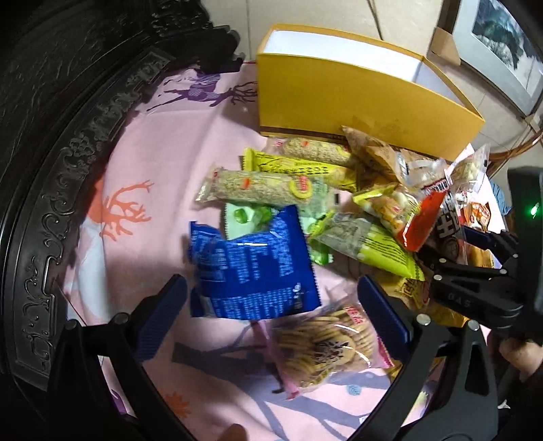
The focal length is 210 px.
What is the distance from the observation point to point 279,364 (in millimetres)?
139

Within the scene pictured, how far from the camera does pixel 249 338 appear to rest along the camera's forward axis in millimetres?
163

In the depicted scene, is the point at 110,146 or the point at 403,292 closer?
the point at 403,292

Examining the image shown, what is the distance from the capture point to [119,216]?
0.20 meters

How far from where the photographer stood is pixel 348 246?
0.507 ft

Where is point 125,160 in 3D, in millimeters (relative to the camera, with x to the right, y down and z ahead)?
(-216, -84, 248)

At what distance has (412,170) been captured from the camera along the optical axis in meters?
0.23

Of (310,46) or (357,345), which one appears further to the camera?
(310,46)

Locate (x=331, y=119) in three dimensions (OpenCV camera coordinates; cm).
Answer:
(7.3, -11.8, 22.8)

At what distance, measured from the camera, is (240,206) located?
18.8 centimetres

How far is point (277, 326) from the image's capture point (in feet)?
0.55

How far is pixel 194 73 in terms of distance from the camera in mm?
377

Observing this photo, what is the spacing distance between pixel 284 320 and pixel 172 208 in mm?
170

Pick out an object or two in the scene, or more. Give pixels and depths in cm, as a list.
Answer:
- yellow box (339, 98): 19.9 cm
- blue packet (251, 265): 13.9 cm
- pink deer-print cloth (143, 163): 25.5 cm

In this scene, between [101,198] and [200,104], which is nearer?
[101,198]

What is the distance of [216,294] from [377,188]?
17.0 cm

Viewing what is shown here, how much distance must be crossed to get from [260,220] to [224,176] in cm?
5.4

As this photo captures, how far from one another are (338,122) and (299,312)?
216mm
